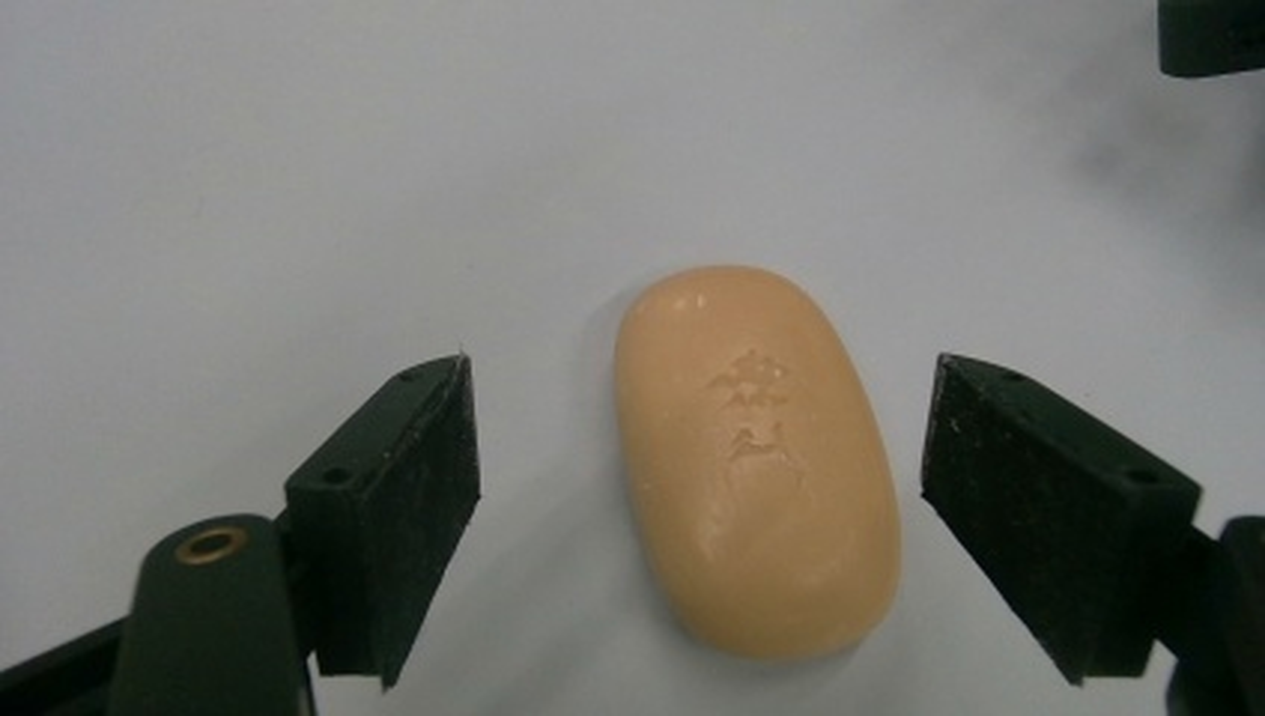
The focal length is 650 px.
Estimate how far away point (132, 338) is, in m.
0.163
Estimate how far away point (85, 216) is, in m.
0.180
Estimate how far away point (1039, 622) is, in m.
0.076
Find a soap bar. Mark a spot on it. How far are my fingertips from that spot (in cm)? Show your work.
Where the fingertips would meet: pixel (688, 401), depth ≈ 11.4 cm
Soap bar: pixel (753, 460), depth ≈ 13.1 cm
Ahead = object depth - fingertip depth = 13.1 - 11.4 = 1.7 cm
Right of the fingertips ≈ 1.5 cm
Down from the fingertips ≈ 1.3 cm
Total distance = √(ahead² + right² + down²) = √(1.7² + 1.5² + 1.3²) = 2.6 cm
